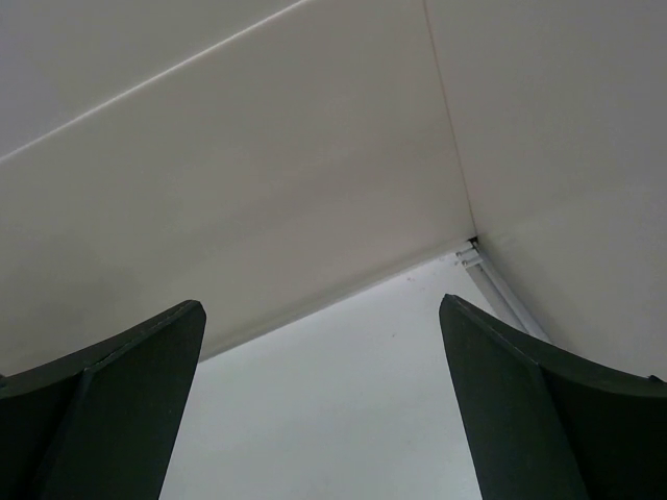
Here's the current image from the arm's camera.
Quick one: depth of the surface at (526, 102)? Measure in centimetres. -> approximately 47.5 cm
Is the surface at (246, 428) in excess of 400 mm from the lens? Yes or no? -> yes
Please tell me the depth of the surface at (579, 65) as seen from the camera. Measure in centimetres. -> approximately 36.9 cm
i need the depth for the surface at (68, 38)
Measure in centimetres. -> approximately 55.3 cm
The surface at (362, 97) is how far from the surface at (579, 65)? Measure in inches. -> approximately 14.2 in
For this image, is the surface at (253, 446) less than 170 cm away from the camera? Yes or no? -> yes
